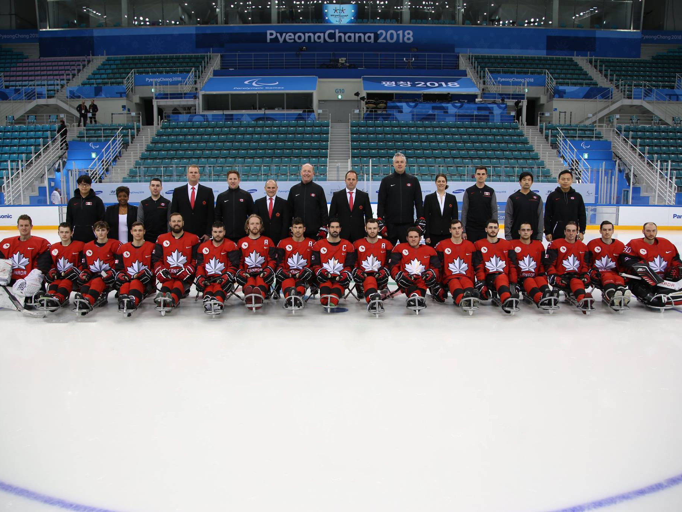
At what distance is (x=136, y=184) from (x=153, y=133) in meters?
6.70

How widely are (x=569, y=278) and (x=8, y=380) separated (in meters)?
5.44

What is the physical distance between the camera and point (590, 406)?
3.40 meters

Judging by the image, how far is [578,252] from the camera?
6070 mm

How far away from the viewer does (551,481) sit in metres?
2.55

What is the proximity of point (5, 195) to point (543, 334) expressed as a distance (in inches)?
605

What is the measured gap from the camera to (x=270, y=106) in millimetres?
23948

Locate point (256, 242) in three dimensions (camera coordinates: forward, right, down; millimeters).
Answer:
(5956, -947, -156)

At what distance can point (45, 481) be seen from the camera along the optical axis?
2.53 m

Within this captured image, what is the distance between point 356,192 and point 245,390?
3.32 meters

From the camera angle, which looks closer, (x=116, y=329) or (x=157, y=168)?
(x=116, y=329)

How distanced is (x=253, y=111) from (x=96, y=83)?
793 cm

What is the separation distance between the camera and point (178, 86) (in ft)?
77.4

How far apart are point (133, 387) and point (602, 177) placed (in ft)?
48.8

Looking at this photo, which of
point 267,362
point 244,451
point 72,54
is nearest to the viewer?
point 244,451

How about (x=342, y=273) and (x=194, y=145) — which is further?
(x=194, y=145)

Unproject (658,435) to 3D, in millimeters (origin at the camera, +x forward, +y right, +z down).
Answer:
(3007, 1795, 1011)

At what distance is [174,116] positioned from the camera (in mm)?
21849

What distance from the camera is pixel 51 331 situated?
508cm

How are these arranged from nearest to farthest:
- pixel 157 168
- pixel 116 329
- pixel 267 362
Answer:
pixel 267 362 < pixel 116 329 < pixel 157 168

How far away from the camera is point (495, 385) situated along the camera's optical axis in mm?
3756

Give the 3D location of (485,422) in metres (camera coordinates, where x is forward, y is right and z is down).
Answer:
(3.17, 0.86, 0.99)

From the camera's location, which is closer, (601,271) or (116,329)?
(116,329)
